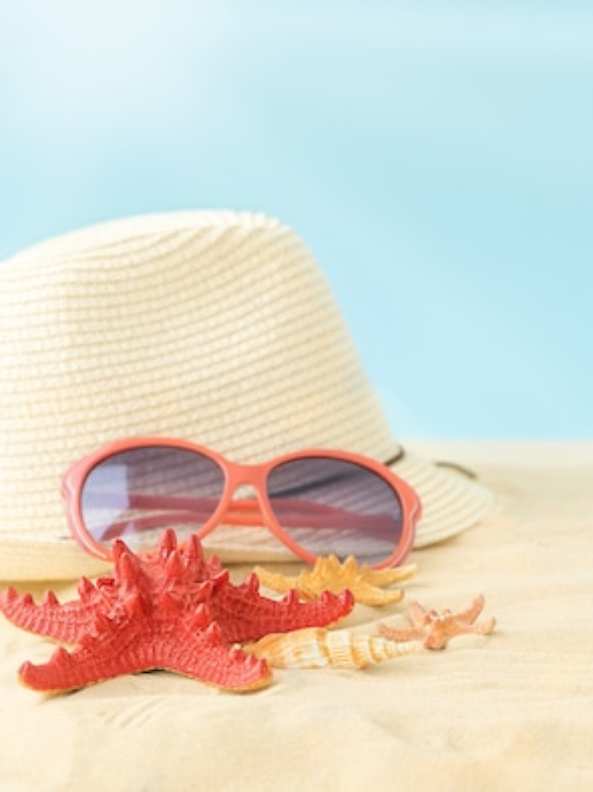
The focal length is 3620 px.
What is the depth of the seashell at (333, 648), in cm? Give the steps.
Opposite edges: (244, 648), (421, 648)
Physical size ≈ 6.4 cm
Apparent size = 421 − 244 = 177 px
Depth = focal length × physical size ÷ apparent size = 3620 × 6.4 ÷ 177 = 130.9 cm
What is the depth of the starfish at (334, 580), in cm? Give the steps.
Opposite edges: (254, 573), (402, 589)
Physical size ≈ 5.8 cm
Apparent size = √((402 − 254)² + (589 − 573)²) = 149 px
Depth = focal length × physical size ÷ apparent size = 3620 × 5.8 ÷ 149 = 140.9 cm
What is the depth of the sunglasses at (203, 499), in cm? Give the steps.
Opposite edges: (64, 496), (421, 508)
Physical size ≈ 14.4 cm
Apparent size = √((421 − 64)² + (508 − 496)²) = 357 px
Depth = focal length × physical size ÷ apparent size = 3620 × 14.4 ÷ 357 = 146.0 cm
